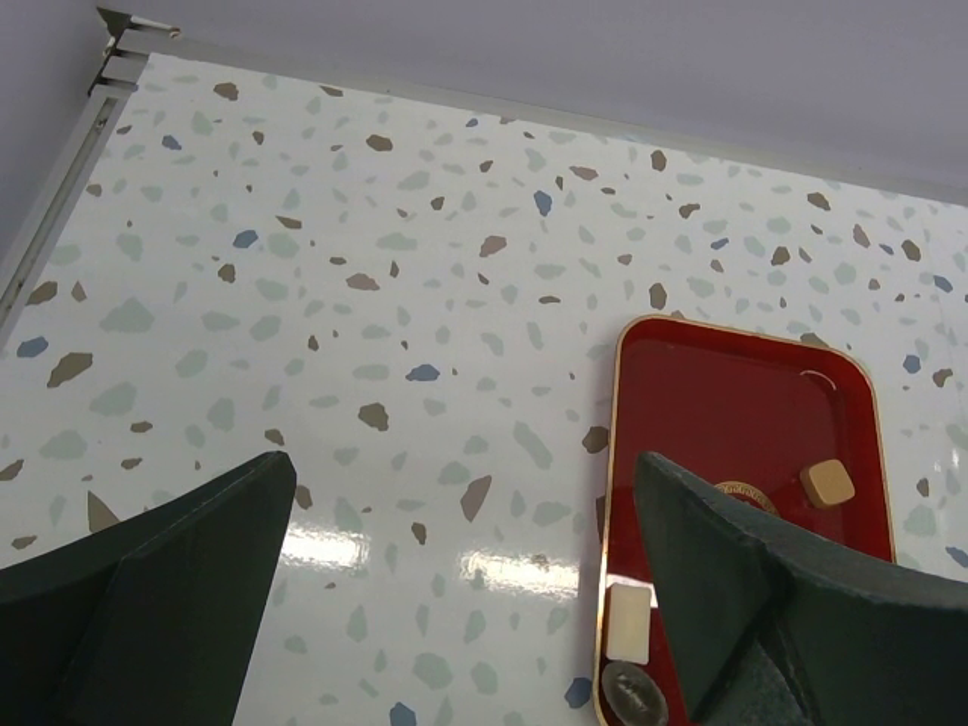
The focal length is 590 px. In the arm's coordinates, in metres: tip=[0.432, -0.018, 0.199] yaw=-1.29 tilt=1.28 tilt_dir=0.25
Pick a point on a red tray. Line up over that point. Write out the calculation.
Red tray: at (741, 407)
Spot straight below the gripper: (436, 558)
Offset right in the picture ≈ 0.189 m
Offset up in the picture ≈ 0.093 m
Picture right, in the arm's axes = (cos(yaw), sin(yaw)) = (cos(-1.29), sin(-1.29)) = (0.277, -0.961)
Picture up, in the arm's axes = (-sin(yaw), cos(yaw)) = (0.961, 0.277)
Move = offset right · picture right + offset up · picture up = 0.189 · (0.277, -0.961) + 0.093 · (0.961, 0.277) = (0.142, -0.156) m
Goal = tip + move = (0.432, -0.018) + (0.142, -0.156) = (0.574, -0.174) m
Distance to move = √(0.142² + (-0.156)²) = 0.211 m
Lined up before the move (within 0.02 m)? 0.211 ≥ 0.02, so no
